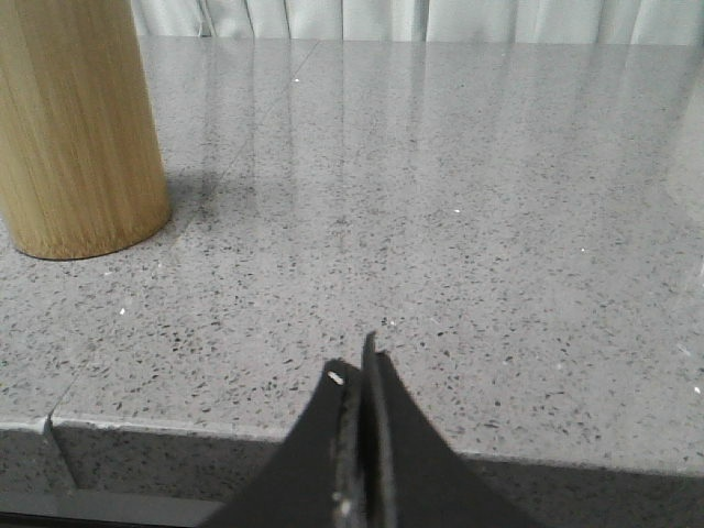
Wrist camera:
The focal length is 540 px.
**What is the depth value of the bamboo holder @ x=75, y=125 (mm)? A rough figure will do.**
238

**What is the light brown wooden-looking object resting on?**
It is resting on the grey speckled stone surface.

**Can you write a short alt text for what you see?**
A dark gripper points toward a grey speckled countertop with a light wooden object standing at the left.

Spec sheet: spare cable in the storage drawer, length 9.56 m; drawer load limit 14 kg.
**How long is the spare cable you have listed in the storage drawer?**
9.56 m

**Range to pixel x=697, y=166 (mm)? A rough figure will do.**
363

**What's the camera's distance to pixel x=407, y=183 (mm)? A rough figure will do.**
344

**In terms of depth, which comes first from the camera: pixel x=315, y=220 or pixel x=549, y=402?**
pixel x=549, y=402

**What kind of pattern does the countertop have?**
Fine dark and light speckles

